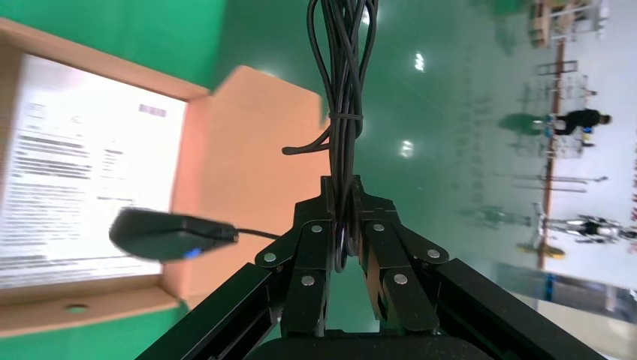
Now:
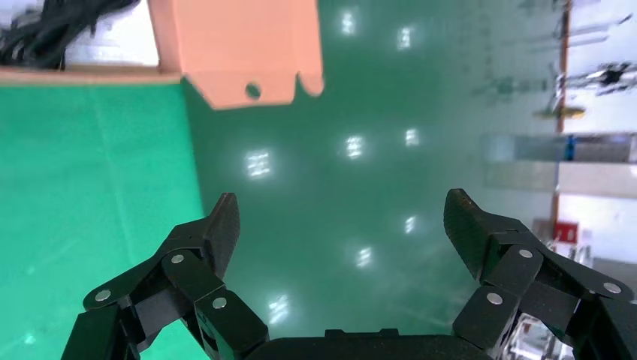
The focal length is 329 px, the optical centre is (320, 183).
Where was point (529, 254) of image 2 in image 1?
on the gripper
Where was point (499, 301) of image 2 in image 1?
on the gripper
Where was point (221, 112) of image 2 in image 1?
hidden
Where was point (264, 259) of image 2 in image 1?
out of view
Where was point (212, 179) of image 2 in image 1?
out of view
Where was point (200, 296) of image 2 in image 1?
on the gripper
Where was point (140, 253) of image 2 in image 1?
out of view
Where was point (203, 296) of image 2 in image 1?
on the gripper
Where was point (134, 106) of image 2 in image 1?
[122, 330]
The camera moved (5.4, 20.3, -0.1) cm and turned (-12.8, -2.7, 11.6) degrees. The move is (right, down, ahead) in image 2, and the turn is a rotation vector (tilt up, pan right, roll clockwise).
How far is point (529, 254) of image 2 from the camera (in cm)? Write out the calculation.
In image 1: it moves with the camera, so can't triangulate
Depth by eye ≈ 9.8 cm
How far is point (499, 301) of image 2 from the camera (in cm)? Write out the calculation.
In image 1: it moves with the camera, so can't triangulate
Depth by eye ≈ 8.0 cm
